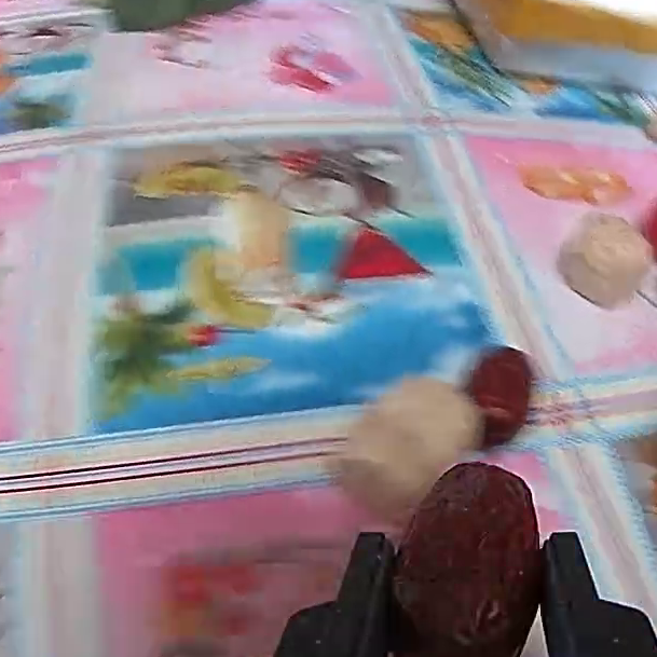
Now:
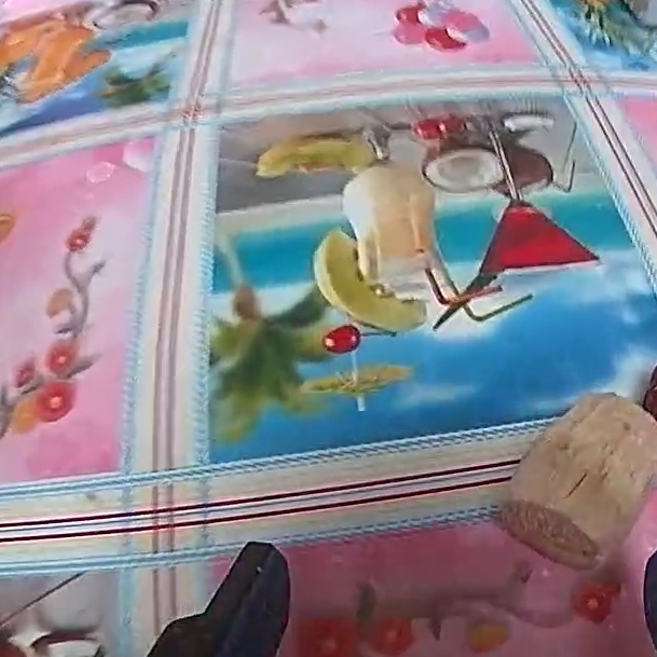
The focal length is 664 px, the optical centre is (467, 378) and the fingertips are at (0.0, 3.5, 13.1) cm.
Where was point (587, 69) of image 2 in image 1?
[438, 110]
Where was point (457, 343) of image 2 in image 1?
[304, 340]
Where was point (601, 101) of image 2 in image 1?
[448, 139]
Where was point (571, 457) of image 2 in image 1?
[393, 431]
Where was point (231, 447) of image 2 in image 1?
[109, 422]
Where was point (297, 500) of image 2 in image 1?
[164, 465]
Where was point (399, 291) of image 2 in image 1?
[255, 297]
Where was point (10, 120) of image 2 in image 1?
out of view
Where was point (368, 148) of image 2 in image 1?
[235, 175]
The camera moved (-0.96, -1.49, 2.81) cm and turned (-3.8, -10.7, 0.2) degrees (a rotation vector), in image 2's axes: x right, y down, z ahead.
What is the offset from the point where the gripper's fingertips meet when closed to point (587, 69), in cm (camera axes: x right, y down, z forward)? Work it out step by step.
In image 1: (438, 110)
Lens distortion: too large to triangulate
Estimated depth ≈ 24.3 cm
Right of the camera ≈ 4.8 cm
Down from the camera ≈ -12.4 cm
Offset = (right, down, depth) - fingertips = (4.8, -12.4, 24.3) - (0.0, 3.5, 13.1) = (4.8, -15.9, 11.2) cm
Is that point where the fingertips would close? no
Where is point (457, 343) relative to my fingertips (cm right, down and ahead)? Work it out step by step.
In image 1: (304, 340)
Lens distortion: small
Without the rotation = (304, 340) rotated by (3.8, 10.7, -0.2) degrees = (430, 297)
Parallax in y = 297 - 343 = -46 px
Pixels from centre = 297 - 378 = -81 px
Depth = (focal length × move down - pixels from centre × move ahead) / parallax = (664 × (-1.49) - (-81) × 2.81) / (-46) = (-989.36 - (-227.61)) / (-46) = -761.75 / (-46) = 16.6 cm
Right of the camera = (x - centre x) × depth / focal length = (457 - 467) × 16.6 / 664 = -0.2 cm
Down from the camera = (y - centre y) × depth / focal length = (343 - 378) × 16.6 / 664 = -0.9 cm
Offset = (right, down, depth) - fingertips = (-0.2, -0.9, 16.6) - (0.0, 3.5, 13.1) = (-0.2, -4.4, 3.5) cm
Is that point where the fingertips would close? no
